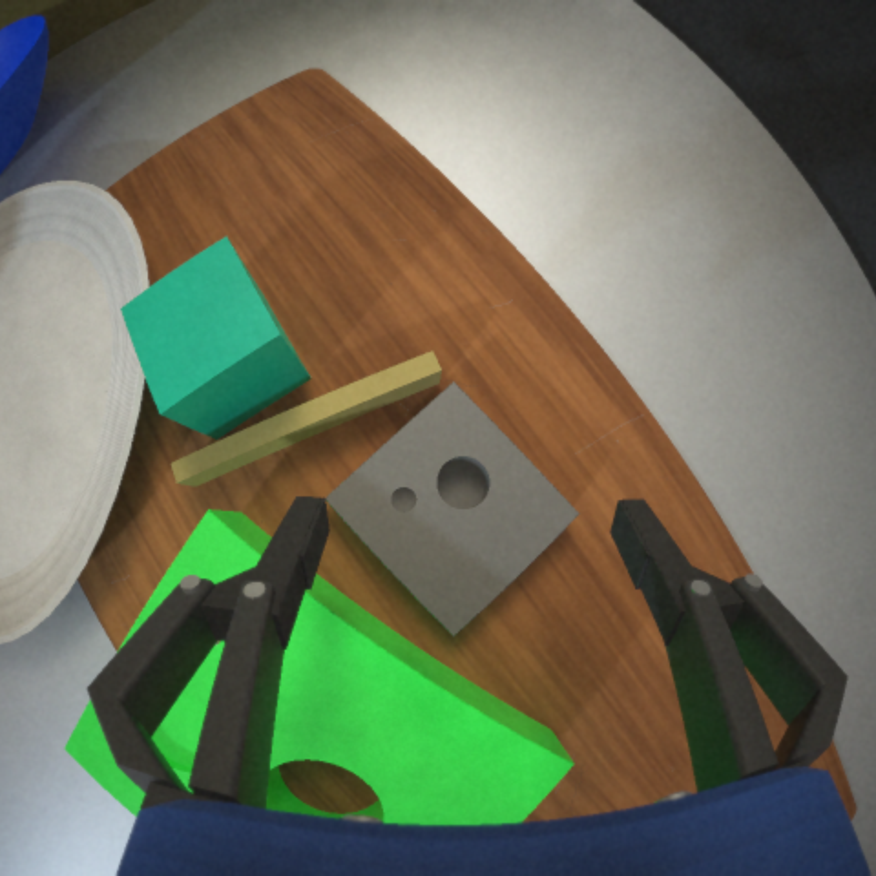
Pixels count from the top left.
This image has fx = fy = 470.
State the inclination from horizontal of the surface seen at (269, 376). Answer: ~90 deg.
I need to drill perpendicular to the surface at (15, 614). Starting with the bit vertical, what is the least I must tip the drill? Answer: ~31 deg.
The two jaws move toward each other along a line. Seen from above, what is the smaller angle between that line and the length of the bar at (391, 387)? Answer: ~24 deg.
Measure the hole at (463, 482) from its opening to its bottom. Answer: ~1.2cm.
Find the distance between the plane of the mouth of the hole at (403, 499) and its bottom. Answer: ~0.4cm.
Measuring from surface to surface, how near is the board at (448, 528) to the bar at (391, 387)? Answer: ~0.6cm.
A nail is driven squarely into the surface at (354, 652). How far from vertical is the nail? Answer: ~0 deg.
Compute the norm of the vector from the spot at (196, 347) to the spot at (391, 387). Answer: ~7.4cm.
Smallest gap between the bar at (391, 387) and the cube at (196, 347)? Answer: ~0.7cm.
